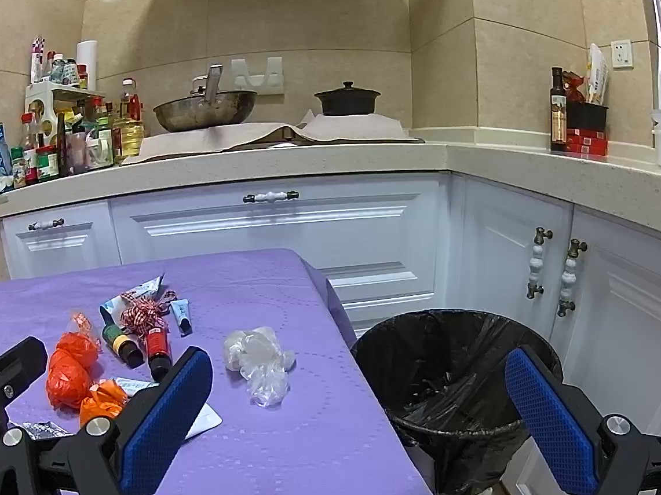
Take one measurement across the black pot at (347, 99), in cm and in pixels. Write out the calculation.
Actual size: about 17.0 cm
Edges: (319, 100), (377, 96)
Size in the image = sqrt((377 - 319)^2 + (100 - 96)^2) = 58 px
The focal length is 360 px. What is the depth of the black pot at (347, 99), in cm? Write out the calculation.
Depth = focal length * actual size / size in the image = 360 * 17.0 / 58 = 105.5 cm
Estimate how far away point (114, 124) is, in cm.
85.7
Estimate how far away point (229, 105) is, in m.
0.862
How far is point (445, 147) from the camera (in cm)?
78.6
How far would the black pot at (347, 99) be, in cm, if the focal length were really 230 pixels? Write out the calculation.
Depth = focal length * actual size / size in the image = 230 * 17.0 / 58 = 67.4 cm
